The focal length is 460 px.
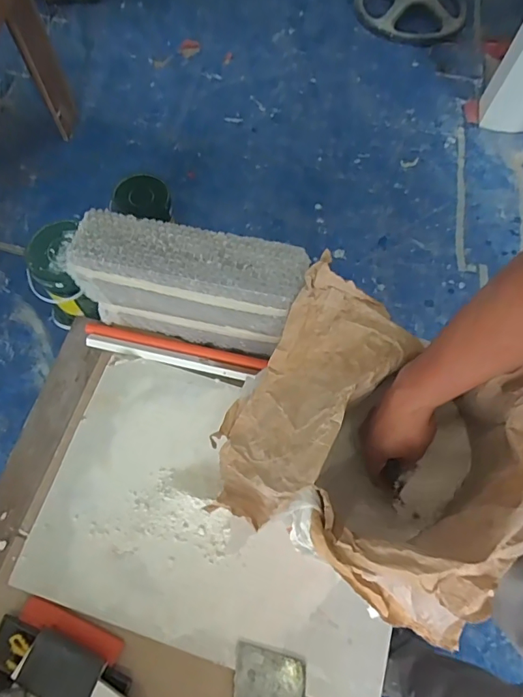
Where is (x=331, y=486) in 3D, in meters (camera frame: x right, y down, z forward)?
(0.092, 0.183, 0.611)

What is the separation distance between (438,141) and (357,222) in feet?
1.774

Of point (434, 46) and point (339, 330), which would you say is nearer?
point (339, 330)

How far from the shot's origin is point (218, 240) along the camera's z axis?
2.147 feet

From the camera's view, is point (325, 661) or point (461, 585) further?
point (325, 661)

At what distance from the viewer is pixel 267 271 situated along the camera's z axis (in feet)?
2.097

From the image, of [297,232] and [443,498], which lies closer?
[443,498]

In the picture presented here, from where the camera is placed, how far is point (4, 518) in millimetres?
717

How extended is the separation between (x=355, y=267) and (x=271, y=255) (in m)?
1.004

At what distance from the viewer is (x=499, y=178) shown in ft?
5.886

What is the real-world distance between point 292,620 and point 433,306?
1147 mm

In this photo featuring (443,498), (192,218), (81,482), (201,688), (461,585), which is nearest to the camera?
(461,585)

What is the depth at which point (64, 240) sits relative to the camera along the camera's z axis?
107.1 cm

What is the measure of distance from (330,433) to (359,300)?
0.193 metres

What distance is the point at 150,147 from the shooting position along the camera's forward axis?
180.9 centimetres

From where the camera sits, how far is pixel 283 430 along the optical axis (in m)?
0.570

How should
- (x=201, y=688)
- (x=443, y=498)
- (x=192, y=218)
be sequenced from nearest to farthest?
(x=443, y=498) < (x=201, y=688) < (x=192, y=218)

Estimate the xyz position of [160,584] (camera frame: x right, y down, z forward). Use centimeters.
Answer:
(-15.4, 36.0, 68.7)

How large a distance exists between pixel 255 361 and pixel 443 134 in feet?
5.051

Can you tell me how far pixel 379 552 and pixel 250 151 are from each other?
1661mm

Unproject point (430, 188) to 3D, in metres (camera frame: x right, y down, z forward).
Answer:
(0.627, -0.594, 1.766)

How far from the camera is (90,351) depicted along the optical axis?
83.7 centimetres

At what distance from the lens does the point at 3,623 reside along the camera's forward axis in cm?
65.0
